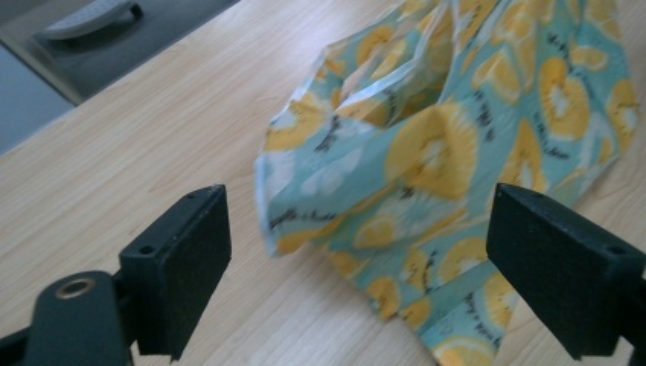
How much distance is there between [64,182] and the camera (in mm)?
334

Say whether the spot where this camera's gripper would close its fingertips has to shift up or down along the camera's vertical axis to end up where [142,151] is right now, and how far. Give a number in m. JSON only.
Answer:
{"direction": "up", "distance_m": 0.040}

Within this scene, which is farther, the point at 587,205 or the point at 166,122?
the point at 166,122

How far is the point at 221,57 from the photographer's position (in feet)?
1.303

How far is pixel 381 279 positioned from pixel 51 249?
295 mm

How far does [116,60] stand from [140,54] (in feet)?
0.358

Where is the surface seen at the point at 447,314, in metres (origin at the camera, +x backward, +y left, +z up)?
(-0.215, -0.081, -0.086)

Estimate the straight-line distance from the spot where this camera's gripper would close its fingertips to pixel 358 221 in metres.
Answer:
0.089

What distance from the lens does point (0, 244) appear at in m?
0.307

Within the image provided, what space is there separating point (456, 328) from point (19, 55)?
53.76 inches

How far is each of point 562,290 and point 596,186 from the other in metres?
0.236

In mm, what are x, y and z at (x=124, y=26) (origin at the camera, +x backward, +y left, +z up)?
(-1491, 905, 712)

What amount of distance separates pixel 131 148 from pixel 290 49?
205 mm

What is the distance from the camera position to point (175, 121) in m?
0.354

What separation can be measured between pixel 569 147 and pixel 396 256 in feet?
0.475

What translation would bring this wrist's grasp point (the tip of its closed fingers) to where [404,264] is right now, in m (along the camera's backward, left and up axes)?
(-0.110, -0.045, -0.047)

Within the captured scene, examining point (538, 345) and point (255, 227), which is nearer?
point (538, 345)

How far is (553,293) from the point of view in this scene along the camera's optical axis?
73 mm

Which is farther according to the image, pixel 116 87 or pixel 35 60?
pixel 35 60

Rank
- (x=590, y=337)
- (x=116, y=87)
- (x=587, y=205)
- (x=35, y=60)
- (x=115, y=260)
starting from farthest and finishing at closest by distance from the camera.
1. (x=35, y=60)
2. (x=116, y=87)
3. (x=115, y=260)
4. (x=587, y=205)
5. (x=590, y=337)

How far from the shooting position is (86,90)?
51.43 inches

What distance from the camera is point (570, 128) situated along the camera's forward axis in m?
0.233

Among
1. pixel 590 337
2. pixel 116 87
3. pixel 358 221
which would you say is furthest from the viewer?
pixel 116 87

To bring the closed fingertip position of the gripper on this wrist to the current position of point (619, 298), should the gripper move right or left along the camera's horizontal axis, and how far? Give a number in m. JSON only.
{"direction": "right", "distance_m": 0.045}

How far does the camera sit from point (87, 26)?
1408 millimetres

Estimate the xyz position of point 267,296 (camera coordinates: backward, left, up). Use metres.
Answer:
(-0.247, 0.042, -0.085)

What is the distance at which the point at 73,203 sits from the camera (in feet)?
1.047
